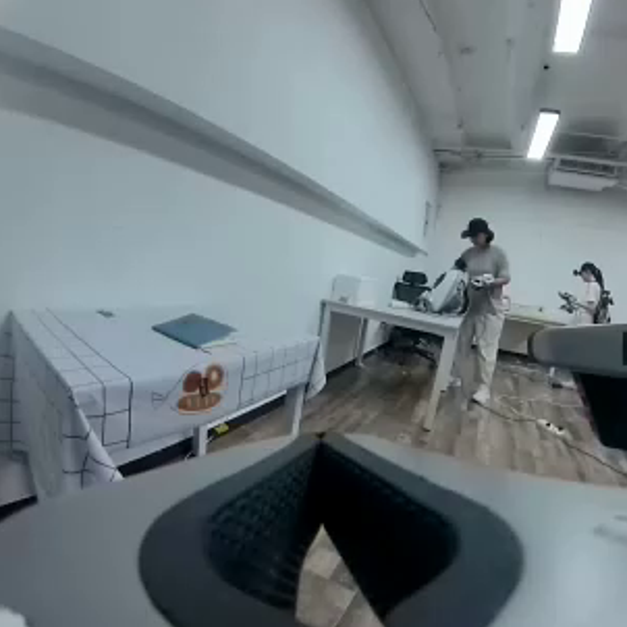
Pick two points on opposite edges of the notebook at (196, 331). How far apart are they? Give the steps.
Physical span ≈ 21.4 cm
Opposite edges: (156, 331), (233, 331)
Span in pixels = 233 - 156 = 77 px
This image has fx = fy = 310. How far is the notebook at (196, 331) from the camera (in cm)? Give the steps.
Depth = focal length · physical span / span in pixels = 310 · 21.4 / 77 = 86.2 cm
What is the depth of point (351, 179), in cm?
210.5
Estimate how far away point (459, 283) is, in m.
2.611
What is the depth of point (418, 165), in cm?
369.7
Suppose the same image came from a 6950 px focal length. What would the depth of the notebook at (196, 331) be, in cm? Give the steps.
Depth = focal length · physical span / span in pixels = 6950 · 21.4 / 77 = 1931.6 cm
